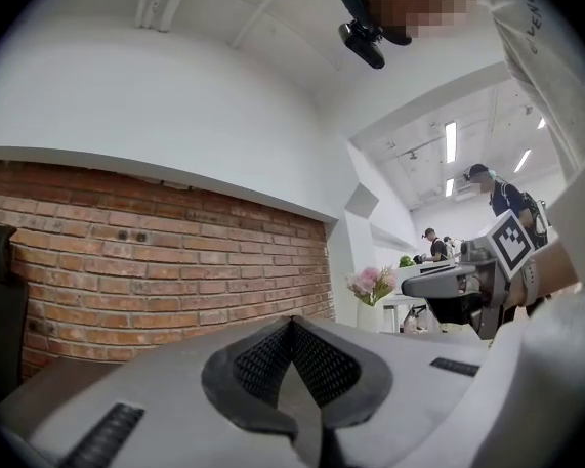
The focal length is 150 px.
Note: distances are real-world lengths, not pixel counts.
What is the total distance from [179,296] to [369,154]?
131.88 inches

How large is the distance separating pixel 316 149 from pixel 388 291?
48.07 inches

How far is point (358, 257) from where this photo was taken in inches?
40.46

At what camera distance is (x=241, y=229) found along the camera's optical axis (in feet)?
2.40

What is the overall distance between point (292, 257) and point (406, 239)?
9.976ft

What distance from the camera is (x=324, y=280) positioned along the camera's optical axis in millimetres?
1030

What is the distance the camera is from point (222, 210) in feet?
2.26

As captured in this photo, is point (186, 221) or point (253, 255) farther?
point (253, 255)

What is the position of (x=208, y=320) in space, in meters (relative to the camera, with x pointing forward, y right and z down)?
(0.515, -0.333, 0.340)

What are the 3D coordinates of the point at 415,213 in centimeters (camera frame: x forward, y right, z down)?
(428.0, 405.1, -69.5)

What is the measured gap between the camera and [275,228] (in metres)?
0.87

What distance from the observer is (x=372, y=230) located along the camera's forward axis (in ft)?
5.46

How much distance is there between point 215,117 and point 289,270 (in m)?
0.91

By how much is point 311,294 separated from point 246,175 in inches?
30.32

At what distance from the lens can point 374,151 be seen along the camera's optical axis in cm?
251.6

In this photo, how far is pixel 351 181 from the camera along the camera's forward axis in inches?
41.02

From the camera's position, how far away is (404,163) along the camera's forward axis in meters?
2.77

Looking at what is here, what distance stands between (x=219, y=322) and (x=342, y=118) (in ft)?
6.06

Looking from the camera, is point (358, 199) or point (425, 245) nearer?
point (358, 199)

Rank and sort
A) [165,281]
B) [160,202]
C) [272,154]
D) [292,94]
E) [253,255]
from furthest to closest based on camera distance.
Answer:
[292,94] → [272,154] → [253,255] → [160,202] → [165,281]

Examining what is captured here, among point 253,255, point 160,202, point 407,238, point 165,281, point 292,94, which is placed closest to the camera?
point 165,281

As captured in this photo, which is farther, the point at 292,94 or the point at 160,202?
the point at 292,94

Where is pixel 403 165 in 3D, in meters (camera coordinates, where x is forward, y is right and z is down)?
(2.839, 2.454, -1.540)
